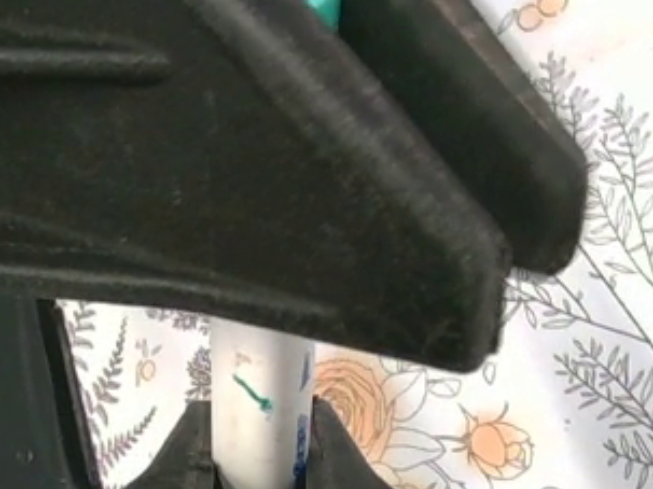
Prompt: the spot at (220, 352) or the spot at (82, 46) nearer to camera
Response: That's the spot at (82, 46).

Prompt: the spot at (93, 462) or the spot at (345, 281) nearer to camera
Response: That's the spot at (345, 281).

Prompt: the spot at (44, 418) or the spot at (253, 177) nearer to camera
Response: That's the spot at (253, 177).

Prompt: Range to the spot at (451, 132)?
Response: The camera is 3.3 in from the spot at (451, 132).

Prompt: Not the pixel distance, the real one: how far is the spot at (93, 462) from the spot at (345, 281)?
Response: That's roughly 11.2 in.

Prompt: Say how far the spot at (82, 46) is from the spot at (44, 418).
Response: Around 12.2 in, point to point.

